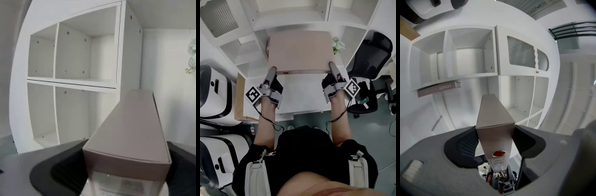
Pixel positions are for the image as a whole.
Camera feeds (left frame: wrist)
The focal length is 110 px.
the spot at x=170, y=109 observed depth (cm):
46.0
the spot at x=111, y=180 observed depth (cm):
7.3
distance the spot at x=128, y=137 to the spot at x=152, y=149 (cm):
2.3
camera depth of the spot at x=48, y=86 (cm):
83.1
